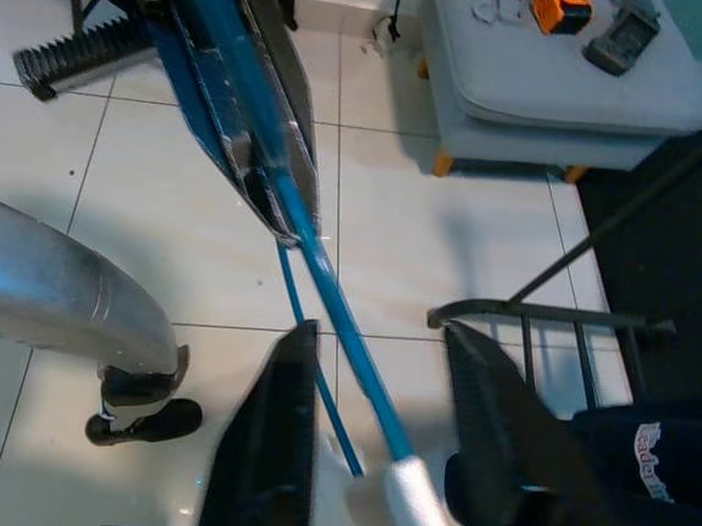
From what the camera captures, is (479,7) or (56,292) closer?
(56,292)

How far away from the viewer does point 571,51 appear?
0.944m

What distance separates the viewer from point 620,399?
102.5cm

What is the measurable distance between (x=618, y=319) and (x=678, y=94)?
0.448 metres

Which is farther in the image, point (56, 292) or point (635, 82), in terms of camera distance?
point (635, 82)

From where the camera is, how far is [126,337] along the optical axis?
1.475 feet

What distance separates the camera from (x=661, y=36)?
1022mm

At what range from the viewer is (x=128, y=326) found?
44.7cm

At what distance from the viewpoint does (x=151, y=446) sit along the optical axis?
31.30 inches

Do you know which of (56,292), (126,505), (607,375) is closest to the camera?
(56,292)

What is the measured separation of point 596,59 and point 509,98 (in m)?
0.197

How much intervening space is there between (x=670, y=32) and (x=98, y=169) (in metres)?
1.246

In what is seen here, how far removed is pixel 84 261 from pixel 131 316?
71 millimetres

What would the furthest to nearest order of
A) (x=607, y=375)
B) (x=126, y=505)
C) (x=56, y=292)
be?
(x=607, y=375) > (x=126, y=505) > (x=56, y=292)

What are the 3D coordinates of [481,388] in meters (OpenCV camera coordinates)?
(0.023, 0.022, 0.086)

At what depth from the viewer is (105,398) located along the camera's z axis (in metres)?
0.549

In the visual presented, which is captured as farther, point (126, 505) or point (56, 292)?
point (126, 505)

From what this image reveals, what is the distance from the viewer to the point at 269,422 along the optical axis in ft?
0.253

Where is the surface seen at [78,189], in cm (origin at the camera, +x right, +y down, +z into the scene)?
(-58.2, -15.7, 104.0)

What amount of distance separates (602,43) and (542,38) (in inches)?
4.17

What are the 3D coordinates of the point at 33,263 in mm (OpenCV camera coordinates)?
(-236, 0, 361)

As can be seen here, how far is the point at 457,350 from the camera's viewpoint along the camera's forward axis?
0.328 feet

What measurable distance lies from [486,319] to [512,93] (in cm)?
43.7
